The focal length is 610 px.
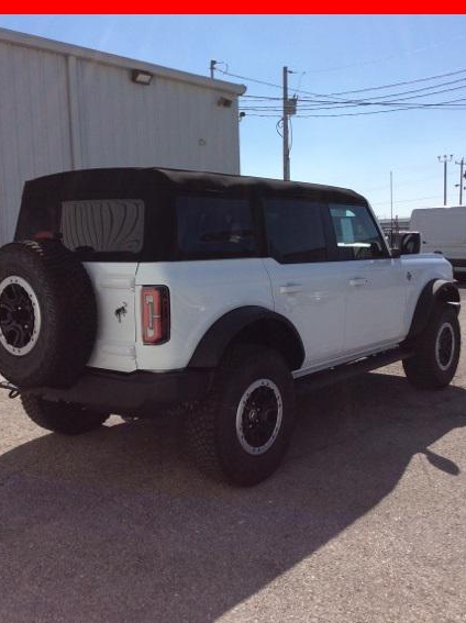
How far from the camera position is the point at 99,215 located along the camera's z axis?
12.5ft

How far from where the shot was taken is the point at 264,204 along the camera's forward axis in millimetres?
4232

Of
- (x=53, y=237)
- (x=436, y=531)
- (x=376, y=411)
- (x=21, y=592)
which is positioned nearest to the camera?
(x=21, y=592)

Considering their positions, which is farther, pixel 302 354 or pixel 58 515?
pixel 302 354

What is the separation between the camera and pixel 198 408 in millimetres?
3648

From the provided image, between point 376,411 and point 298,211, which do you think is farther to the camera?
point 376,411

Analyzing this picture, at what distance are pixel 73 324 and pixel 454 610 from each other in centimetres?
230

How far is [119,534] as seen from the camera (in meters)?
3.24

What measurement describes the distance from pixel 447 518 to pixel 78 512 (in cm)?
206

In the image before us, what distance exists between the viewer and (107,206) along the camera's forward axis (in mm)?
3772

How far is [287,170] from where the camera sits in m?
30.3

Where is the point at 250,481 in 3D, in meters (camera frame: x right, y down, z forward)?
(0.10, 1.05, 3.80)

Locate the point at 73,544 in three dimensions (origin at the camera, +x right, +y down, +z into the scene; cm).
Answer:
(-82, 119, 314)

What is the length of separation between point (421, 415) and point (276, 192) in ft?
7.82

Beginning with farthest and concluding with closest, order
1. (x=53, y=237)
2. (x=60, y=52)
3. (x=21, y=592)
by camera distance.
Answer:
1. (x=60, y=52)
2. (x=53, y=237)
3. (x=21, y=592)

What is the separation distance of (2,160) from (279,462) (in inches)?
316

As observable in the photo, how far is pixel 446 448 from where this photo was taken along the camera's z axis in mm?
4465

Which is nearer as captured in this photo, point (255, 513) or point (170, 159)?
point (255, 513)

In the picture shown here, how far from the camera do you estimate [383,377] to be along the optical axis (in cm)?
683

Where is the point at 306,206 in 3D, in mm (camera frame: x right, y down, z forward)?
(557, -805, 4639)

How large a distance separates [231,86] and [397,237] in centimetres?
922

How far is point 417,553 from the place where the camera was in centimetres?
302

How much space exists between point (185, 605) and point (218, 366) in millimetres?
1396
